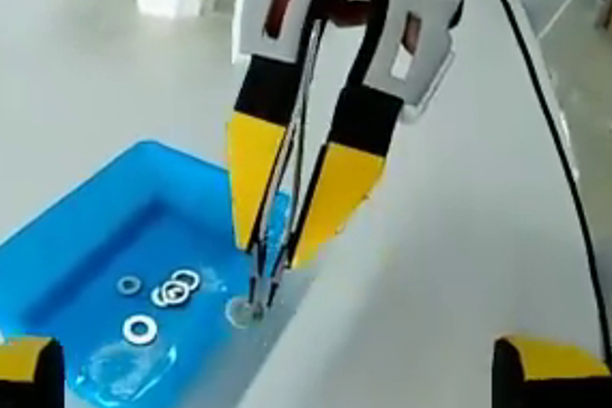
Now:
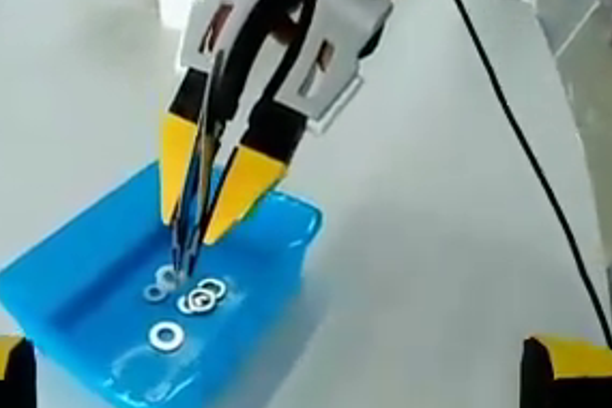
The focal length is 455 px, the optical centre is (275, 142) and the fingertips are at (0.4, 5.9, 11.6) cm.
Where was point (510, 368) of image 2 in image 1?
[486, 364]
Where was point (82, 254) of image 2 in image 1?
[54, 248]
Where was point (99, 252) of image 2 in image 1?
[72, 245]
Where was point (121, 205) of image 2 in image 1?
[93, 195]
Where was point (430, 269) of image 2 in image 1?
[415, 258]
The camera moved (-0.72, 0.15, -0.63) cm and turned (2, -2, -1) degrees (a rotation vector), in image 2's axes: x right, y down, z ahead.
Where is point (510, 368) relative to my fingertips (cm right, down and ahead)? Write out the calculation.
Same point in image 1: (486, 364)
Lens distortion: too large to triangulate
Depth by eye ≈ 23.9 cm
Right of the camera ≈ 15.1 cm
Down from the camera ≈ 14.6 cm
From the fingertips = (right, down, depth) - fingertips = (15.1, 14.6, 23.9) - (0.4, 5.9, 11.6) = (14.7, 8.7, 12.3) cm
Between the fingers? no
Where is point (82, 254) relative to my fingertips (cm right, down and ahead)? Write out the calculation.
Same point in image 1: (54, 248)
Lens distortion: too large to triangulate
Depth by eye ≈ 25.6 cm
Right of the camera ≈ -11.9 cm
Down from the camera ≈ 6.9 cm
From the fingertips = (right, down, depth) - fingertips = (-11.9, 6.9, 25.6) - (0.4, 5.9, 11.6) = (-12.3, 1.0, 14.0) cm
Between the fingers? no
